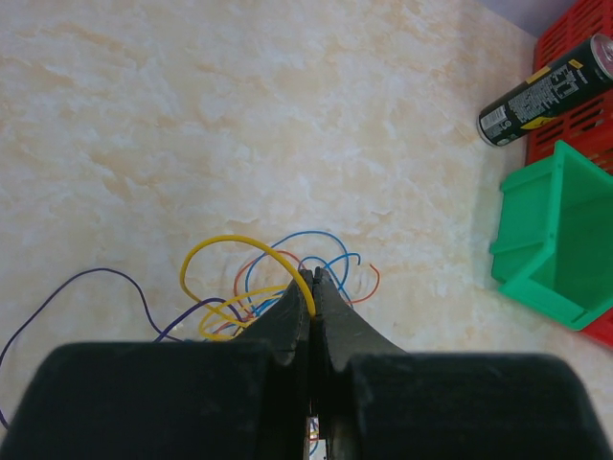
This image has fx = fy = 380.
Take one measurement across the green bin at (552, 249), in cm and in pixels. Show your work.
Physical span ≈ 18.1 cm
Edge pixels: (551, 155), (551, 317)
Span in the image = 317 - 155 = 162 px
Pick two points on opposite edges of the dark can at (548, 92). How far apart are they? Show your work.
Physical span ≈ 5.4 cm
Edge pixels: (536, 72), (562, 113)
Span in the image = √((562 - 536)² + (113 - 72)²) = 49 px
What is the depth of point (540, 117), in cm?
42.3
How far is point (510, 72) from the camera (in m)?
0.550
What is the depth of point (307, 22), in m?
0.426
